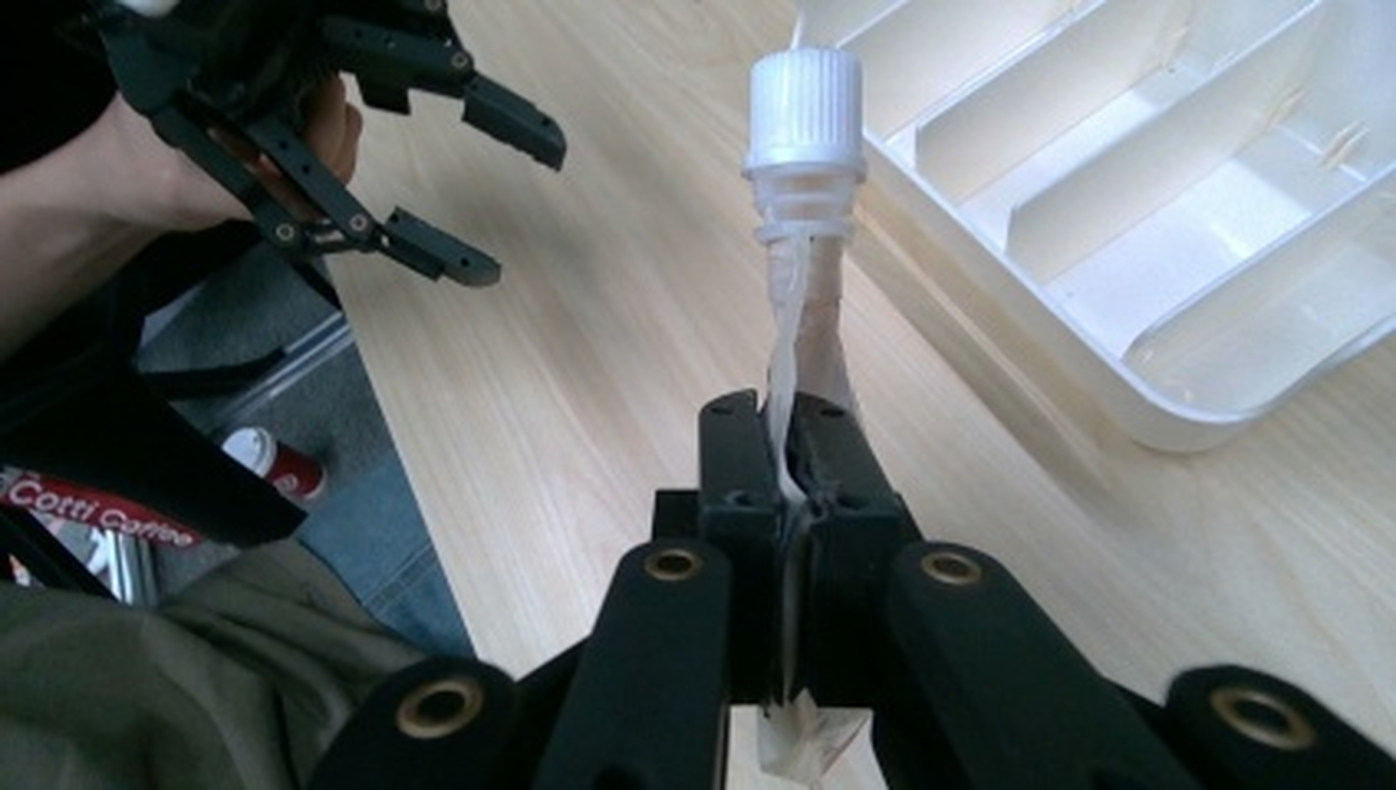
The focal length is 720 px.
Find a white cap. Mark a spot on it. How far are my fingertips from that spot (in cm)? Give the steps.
Where the fingertips would meet: pixel (753, 436), depth: about 11.2 cm
White cap: pixel (808, 80), depth: about 10.2 cm
Ahead = object depth - fingertip depth = 10.2 - 11.2 = -1.0 cm
Right of the fingertips: about 0.7 cm
Down from the fingertips: about -5.2 cm
Total distance = sqrt(ahead^2 + right^2 + down^2) = sqrt((-1.0)^2 + 0.7^2 + (-5.2)^2) = 5.3 cm
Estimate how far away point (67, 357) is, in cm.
39.6
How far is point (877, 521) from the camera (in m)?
0.074
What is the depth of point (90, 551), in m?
1.208
